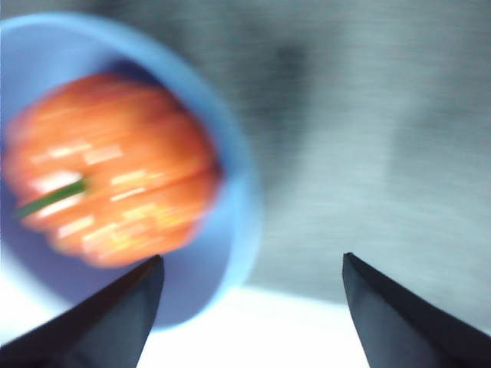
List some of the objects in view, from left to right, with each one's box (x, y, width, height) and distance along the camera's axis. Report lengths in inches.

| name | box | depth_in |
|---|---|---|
| blue bowl | [1, 13, 260, 316] | 5.7 |
| gray cloth | [2, 0, 489, 330] | 6.1 |
| orange toy pumpkin | [4, 74, 215, 193] | 5.2 |

